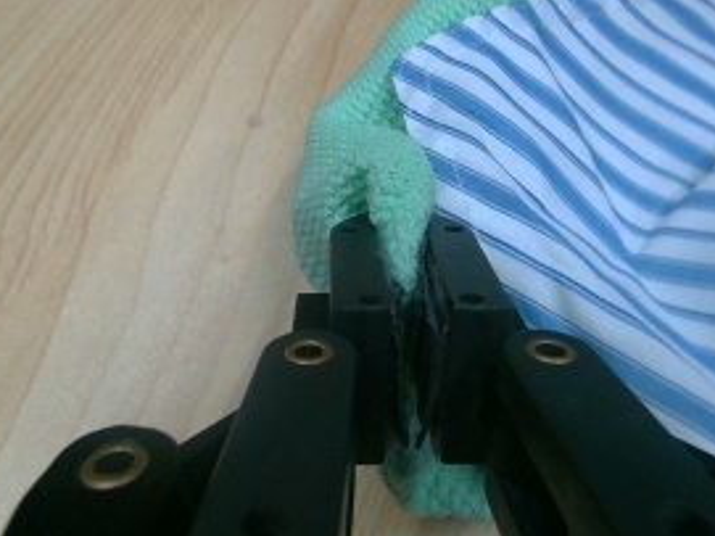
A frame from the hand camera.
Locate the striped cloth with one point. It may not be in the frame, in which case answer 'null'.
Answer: 668,180
